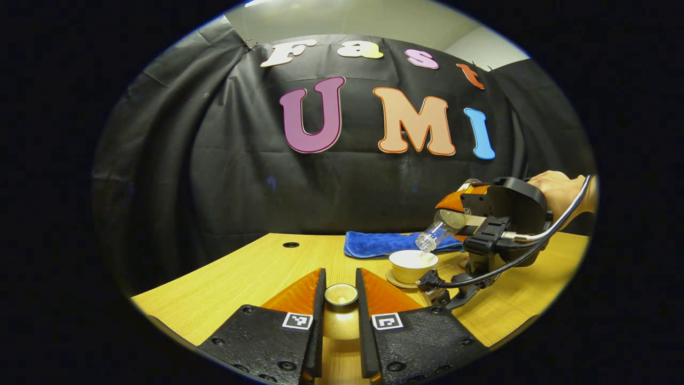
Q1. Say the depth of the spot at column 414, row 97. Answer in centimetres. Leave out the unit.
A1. 53.6

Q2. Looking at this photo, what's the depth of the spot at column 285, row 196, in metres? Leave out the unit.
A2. 0.625

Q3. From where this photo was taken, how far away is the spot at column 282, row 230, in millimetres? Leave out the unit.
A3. 642

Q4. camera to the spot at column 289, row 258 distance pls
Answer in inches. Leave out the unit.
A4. 15.4

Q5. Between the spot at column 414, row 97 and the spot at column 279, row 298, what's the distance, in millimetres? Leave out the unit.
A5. 772

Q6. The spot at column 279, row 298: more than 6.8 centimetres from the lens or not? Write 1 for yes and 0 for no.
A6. 1

